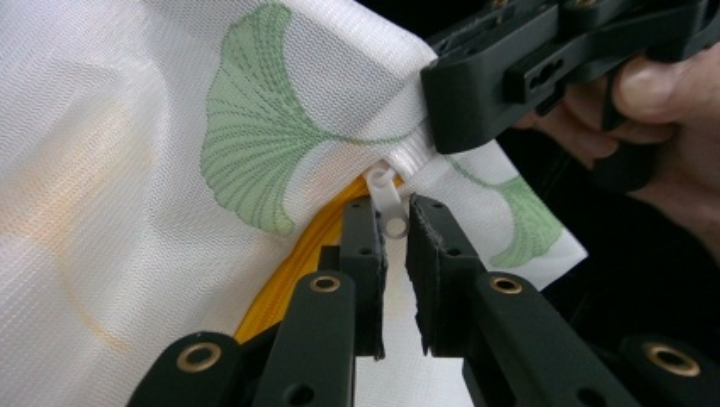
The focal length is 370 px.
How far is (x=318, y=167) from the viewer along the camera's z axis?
5.25 inches

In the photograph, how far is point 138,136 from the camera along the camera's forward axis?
0.129 m

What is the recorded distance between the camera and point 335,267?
8.7 cm

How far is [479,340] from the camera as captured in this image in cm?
7.3

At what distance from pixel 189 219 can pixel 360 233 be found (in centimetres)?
7.5

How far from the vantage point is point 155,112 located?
13.3 centimetres

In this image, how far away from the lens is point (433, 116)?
122 millimetres

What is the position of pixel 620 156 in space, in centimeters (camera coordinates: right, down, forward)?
(11.9, -2.2, 16.8)

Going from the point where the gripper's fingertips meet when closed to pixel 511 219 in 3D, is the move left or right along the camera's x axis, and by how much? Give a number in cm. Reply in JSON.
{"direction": "right", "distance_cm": 4.9}

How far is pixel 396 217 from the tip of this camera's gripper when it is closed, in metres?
0.005

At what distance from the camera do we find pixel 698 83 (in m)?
0.122

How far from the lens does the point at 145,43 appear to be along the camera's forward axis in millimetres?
134

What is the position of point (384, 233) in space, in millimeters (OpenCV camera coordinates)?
(8, 9, 119)

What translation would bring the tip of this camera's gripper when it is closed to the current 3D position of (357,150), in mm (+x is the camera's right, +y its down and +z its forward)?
(-11, -27, 18)

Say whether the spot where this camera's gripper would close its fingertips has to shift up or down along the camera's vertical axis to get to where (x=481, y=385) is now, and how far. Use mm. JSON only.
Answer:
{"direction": "down", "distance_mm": 27}

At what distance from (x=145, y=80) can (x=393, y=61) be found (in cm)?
9.0

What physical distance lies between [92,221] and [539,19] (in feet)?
0.524

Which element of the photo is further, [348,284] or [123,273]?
[123,273]

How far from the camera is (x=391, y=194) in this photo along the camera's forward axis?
0.113m

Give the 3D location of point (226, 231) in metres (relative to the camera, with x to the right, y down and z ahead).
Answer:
(-0.049, 0.010, 0.135)

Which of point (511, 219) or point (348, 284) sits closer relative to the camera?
point (348, 284)

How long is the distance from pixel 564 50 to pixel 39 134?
0.557 feet

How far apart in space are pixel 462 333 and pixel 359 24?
0.330ft

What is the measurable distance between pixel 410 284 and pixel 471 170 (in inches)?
1.90

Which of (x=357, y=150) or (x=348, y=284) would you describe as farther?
(x=357, y=150)
